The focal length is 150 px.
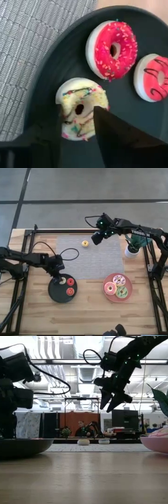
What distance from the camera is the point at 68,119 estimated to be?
10.8cm

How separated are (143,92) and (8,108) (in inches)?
5.20

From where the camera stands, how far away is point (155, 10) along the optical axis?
21.2cm

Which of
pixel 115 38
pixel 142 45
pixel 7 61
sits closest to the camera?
pixel 7 61

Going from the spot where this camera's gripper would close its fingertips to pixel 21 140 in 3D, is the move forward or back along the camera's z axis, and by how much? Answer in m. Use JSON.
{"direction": "back", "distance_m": 0.054}

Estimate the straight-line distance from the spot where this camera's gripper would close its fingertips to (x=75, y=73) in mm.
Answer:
39

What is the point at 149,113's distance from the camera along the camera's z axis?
0.629ft

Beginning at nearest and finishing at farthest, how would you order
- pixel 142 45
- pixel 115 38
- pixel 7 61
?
pixel 7 61, pixel 115 38, pixel 142 45

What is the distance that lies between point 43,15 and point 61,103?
7.9 cm

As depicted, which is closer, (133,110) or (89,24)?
(89,24)

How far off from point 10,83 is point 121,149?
92mm

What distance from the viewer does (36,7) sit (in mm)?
127

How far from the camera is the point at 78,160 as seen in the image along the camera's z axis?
5.44 inches

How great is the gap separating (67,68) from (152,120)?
131 millimetres

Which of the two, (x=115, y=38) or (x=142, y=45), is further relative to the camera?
(x=142, y=45)

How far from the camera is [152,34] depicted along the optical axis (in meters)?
0.175

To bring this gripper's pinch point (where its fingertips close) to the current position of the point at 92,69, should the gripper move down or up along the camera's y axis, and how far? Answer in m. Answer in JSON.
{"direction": "up", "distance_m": 0.033}

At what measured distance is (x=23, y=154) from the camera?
0.034m

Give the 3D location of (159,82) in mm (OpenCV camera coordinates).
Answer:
(78, -2, 167)

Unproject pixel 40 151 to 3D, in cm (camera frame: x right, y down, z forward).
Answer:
(-1.1, 1.7, 3.7)

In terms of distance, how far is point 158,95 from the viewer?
16.8 centimetres

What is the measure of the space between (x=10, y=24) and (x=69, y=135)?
0.321 feet

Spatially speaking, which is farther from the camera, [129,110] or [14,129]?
[129,110]

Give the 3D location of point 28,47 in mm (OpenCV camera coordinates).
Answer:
(-47, -31, 122)

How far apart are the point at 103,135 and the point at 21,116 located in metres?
0.068

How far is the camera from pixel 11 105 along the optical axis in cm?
11.3

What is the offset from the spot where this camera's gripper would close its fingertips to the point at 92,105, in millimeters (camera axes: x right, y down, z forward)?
(9, -4, 8)
